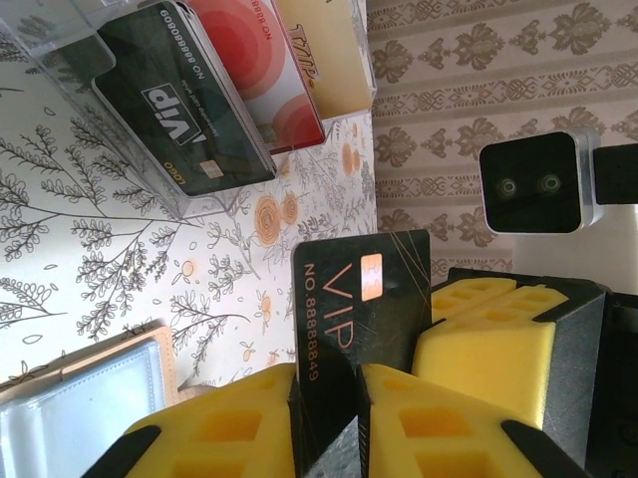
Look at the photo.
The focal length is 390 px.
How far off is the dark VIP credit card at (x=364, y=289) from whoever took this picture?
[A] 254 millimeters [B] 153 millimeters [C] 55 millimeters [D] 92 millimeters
D

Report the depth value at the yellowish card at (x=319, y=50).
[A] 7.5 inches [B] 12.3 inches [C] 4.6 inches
A

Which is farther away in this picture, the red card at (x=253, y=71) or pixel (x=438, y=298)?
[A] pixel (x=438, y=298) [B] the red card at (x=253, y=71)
B

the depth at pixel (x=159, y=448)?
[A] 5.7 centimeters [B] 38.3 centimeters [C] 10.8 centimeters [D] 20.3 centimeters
A

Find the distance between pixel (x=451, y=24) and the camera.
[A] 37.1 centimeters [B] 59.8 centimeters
B

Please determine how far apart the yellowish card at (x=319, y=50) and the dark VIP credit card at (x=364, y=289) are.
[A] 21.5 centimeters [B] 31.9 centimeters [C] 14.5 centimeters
C

